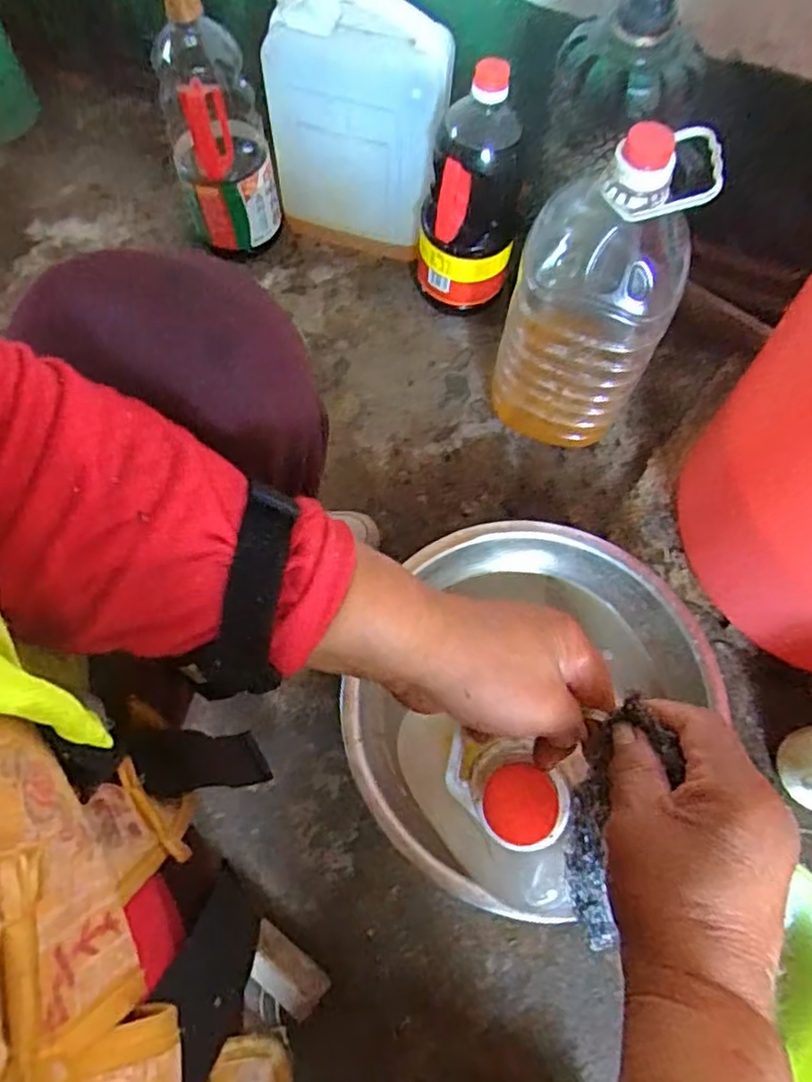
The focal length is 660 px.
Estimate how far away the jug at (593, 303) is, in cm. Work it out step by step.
Edges: (656, 121), (538, 441)
Physical size ≈ 35.1 cm
Apparent size = √((656 - 538)² + (441 - 121)²) = 341 px
Distance = focal length × physical size / apparent size = 660 × 35.1 / 341 = 67.9 cm
